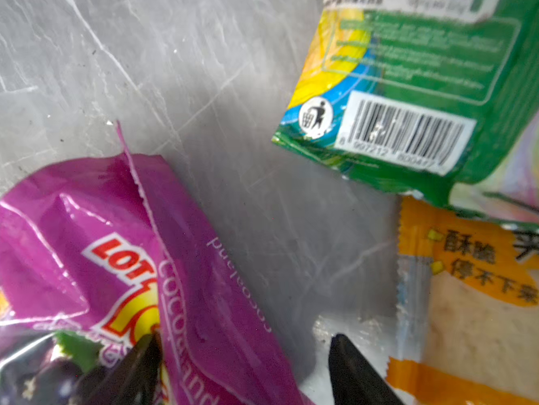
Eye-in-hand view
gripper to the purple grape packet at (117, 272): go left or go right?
left
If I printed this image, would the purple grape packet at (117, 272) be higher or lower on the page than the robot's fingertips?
higher
